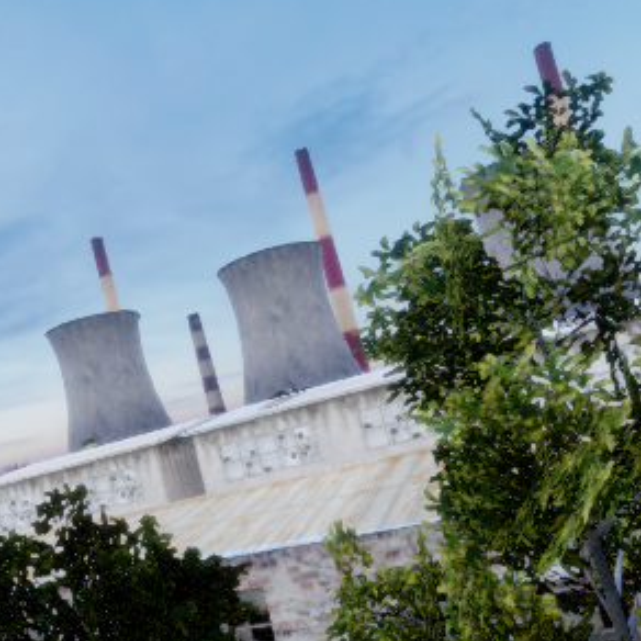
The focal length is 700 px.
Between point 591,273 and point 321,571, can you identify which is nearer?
point 591,273

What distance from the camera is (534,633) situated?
6609 millimetres

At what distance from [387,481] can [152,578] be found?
8.15m

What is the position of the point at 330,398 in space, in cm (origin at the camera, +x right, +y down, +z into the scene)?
(27, 424, 3632)

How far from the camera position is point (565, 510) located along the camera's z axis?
7275 mm

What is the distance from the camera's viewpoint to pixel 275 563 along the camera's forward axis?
13.4 m

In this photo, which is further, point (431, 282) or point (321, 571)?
point (321, 571)

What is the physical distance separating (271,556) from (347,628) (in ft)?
21.7

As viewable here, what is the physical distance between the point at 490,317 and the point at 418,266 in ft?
3.13

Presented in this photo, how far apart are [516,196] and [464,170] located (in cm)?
57

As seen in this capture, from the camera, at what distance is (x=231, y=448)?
139 ft

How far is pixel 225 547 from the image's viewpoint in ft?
46.5

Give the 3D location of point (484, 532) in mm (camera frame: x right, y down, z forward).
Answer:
(1498, 2057, 6796)

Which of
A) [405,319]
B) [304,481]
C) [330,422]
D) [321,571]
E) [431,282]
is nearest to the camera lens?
[431,282]

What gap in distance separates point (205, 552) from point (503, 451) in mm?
9031

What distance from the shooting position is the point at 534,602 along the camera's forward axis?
710 cm

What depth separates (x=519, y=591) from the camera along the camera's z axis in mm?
7683

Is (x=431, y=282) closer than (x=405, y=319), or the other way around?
(x=431, y=282)

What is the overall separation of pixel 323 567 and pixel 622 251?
27.0 feet

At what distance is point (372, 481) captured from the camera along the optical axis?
54.6 ft

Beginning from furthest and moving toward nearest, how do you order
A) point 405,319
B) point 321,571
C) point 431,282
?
1. point 321,571
2. point 405,319
3. point 431,282

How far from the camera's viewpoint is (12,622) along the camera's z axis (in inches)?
330

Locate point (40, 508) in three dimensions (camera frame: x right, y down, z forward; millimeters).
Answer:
(-4657, 3145, 10772)
